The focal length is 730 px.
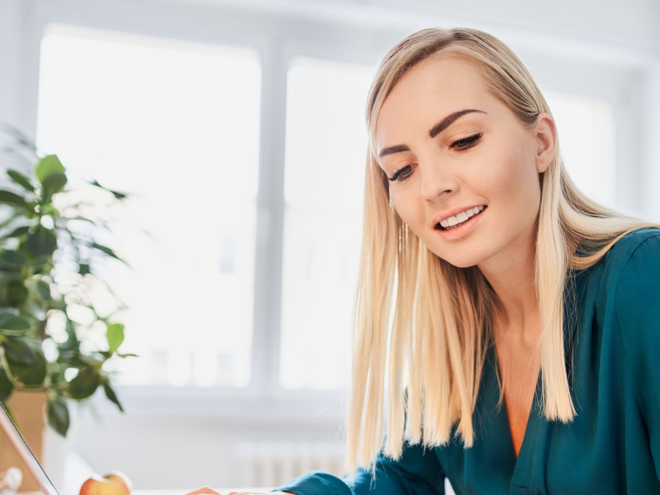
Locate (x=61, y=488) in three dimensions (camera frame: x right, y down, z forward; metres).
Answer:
(-0.52, 0.47, 1.44)

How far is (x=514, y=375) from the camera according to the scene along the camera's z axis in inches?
44.6

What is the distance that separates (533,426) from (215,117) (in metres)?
2.38

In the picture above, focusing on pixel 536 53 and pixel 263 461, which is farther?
pixel 536 53

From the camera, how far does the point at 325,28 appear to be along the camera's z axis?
125 inches

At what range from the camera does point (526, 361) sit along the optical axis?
1121 millimetres

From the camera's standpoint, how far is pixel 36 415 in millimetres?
1371

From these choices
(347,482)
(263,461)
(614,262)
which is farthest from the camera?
(263,461)

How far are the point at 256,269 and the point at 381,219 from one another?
189 cm

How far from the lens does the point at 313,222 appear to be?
314cm

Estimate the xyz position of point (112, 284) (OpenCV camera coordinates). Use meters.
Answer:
(-0.85, 0.14, 2.90)

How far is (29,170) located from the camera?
2.38 m

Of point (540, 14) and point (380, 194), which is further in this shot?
point (540, 14)

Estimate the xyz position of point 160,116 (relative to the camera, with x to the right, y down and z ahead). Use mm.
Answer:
(-696, -536, 3029)

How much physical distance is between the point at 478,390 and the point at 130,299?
206 centimetres

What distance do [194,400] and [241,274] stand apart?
54 cm

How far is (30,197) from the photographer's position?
2.84 metres

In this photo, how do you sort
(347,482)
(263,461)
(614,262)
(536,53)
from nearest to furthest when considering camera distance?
(614,262), (347,482), (263,461), (536,53)

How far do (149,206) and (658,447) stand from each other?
248 centimetres

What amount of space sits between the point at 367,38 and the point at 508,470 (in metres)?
2.52

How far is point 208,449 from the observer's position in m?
2.82

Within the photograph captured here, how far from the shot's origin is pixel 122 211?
2983 mm

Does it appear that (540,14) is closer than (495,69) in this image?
No
